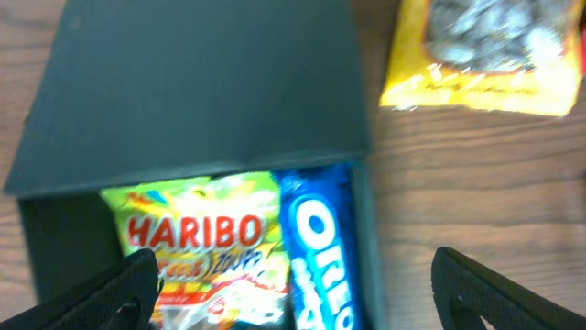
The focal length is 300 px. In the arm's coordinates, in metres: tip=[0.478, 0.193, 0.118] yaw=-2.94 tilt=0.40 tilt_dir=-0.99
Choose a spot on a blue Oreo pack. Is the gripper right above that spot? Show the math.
Blue Oreo pack: at (316, 188)
Spot straight below the gripper: (312, 214)
Error right in the image ~ 0.002 m
Error up in the image ~ 0.015 m
Image right, in the arm's axes = (cos(yaw), sin(yaw)) = (cos(-2.94), sin(-2.94)) = (-0.980, -0.200)
Image up, in the arm's axes = (-sin(yaw), cos(yaw)) = (0.200, -0.980)
Move = error right * image right + error up * image up = 0.002 * (-0.980, -0.200) + 0.015 * (0.200, -0.980) = (0.001, -0.015) m
Goal = tip + move = (0.478, 0.193) + (0.001, -0.015) = (0.479, 0.178) m
Distance to move = sqrt(0.001**2 + (-0.015)**2) = 0.015 m
Lined up (within 0.02 m)? 0.015 < 0.02, so yes
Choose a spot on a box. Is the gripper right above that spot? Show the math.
Box: at (202, 87)
Spot straight below the gripper: (312, 214)
Error right in the image ~ -0.058 m
Error up in the image ~ 0.072 m
Image right, in the arm's axes = (cos(yaw), sin(yaw)) = (cos(-2.94), sin(-2.94)) = (-0.980, -0.200)
Image up, in the arm's axes = (-sin(yaw), cos(yaw)) = (0.200, -0.980)
Move = error right * image right + error up * image up = -0.058 * (-0.980, -0.200) + 0.072 * (0.200, -0.980) = (0.071, -0.059) m
Goal = tip + move = (0.478, 0.193) + (0.071, -0.059) = (0.549, 0.134) m
Distance to move = sqrt(0.071**2 + (-0.059)**2) = 0.092 m
Lined up (within 0.02 m)? 0.092 >= 0.02, so no
